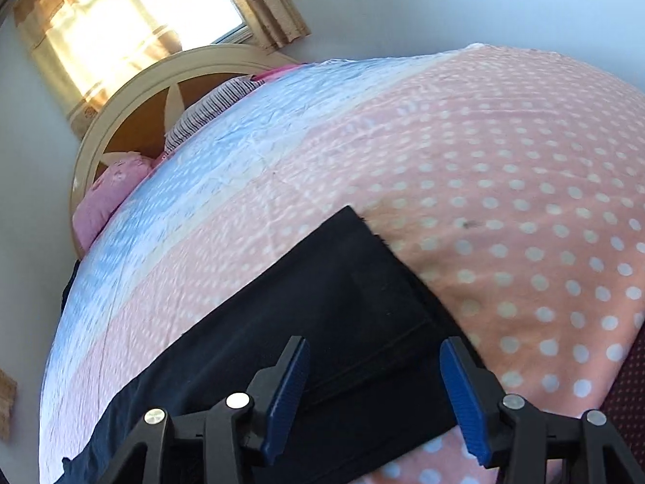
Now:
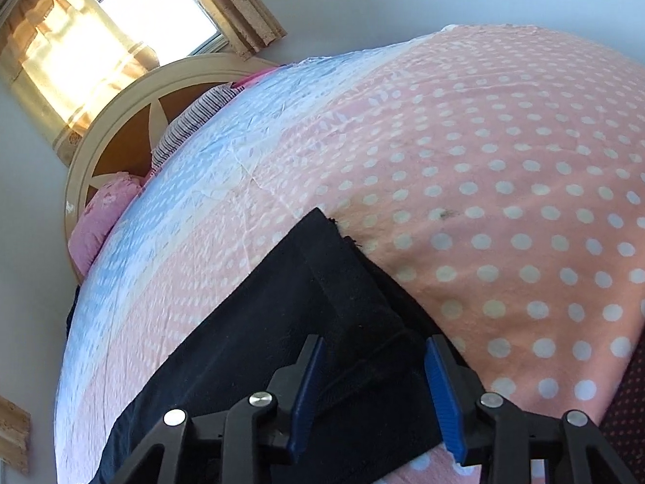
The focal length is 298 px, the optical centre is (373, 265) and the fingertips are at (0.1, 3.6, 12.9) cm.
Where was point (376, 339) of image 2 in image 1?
[403, 329]
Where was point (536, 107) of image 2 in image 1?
[555, 135]
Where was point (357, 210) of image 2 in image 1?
[385, 211]
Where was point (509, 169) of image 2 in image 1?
[527, 189]
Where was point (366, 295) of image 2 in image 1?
[395, 287]
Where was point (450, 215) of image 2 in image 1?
[472, 225]
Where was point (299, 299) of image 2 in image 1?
[329, 288]
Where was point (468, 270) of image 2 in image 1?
[486, 274]
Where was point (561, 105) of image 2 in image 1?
[577, 134]
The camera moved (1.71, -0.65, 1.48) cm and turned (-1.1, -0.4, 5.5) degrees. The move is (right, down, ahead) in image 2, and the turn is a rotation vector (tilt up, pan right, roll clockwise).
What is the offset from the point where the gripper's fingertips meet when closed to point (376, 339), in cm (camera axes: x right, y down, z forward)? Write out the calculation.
In image 1: (403, 329)
Lens distortion: small
With the camera's turn undone = (403, 329) rotated by (1.1, 0.4, -5.5) degrees = (411, 320)
Shift in x = 411 - 376 = 35 px
Pixels from centre = 411 - 373 = 38 px
Depth = (focal length * move right - pixels from centre * move ahead) / shift = (298 * 1.71 - 38 * 1.48) / 35 = (509.58 - 56.24) / 35 = 453.34 / 35 = 13.0 cm
Right of the camera = (x - centre x) * depth / focal length = (376 - 373) * 13.0 / 298 = 0.1 cm
Down from the camera = (y - centre y) * depth / focal length = (339 - 265) * 13.0 / 298 = 3.2 cm
Offset = (right, down, depth) - fingertips = (0.1, 3.2, 13.0) - (0.1, 3.6, 12.9) = (0.0, -0.4, 0.1) cm
If I closed now, would that point be between the fingertips? yes
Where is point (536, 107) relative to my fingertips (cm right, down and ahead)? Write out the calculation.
In image 1: (555, 135)
Lens distortion: too large to triangulate
Depth ≈ 17.8 cm
Right of the camera ≈ 12.5 cm
Down from the camera ≈ -12.1 cm
Offset = (right, down, depth) - fingertips = (12.5, -12.1, 17.8) - (0.1, 3.6, 12.9) = (12.4, -15.7, 4.9) cm
If I closed now, would that point be between the fingertips? no
